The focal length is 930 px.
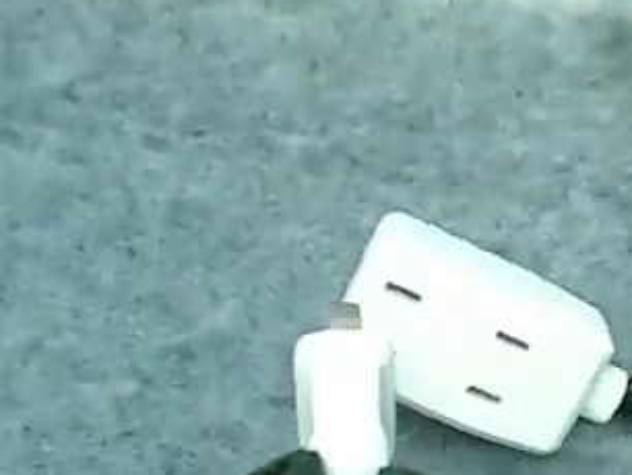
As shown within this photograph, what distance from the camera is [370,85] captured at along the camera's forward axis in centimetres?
17.8

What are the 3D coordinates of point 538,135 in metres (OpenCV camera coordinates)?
(0.042, -0.019, 0.173)

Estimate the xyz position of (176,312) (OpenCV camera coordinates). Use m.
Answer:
(-0.029, 0.016, 0.196)

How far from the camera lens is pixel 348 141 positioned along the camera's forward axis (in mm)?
181

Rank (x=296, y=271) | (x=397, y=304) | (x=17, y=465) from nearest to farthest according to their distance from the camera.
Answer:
(x=397, y=304), (x=296, y=271), (x=17, y=465)

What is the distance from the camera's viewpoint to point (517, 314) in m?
0.16

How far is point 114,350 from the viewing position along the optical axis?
20.0 cm

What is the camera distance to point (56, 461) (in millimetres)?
209

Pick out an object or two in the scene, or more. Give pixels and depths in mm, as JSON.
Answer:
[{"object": "white outlet block", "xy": [480, 360], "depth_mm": 167}, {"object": "white two-prong plug", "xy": [339, 412], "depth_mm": 139}]

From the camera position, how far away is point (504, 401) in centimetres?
16.8

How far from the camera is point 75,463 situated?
8.19 inches

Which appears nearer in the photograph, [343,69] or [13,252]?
[343,69]

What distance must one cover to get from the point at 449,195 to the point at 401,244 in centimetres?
1.8

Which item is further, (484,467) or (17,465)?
(17,465)

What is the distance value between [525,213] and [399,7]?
4.5cm

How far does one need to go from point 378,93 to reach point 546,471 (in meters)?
0.08

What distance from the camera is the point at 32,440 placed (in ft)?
0.69

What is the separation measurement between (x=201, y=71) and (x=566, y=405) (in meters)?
0.09
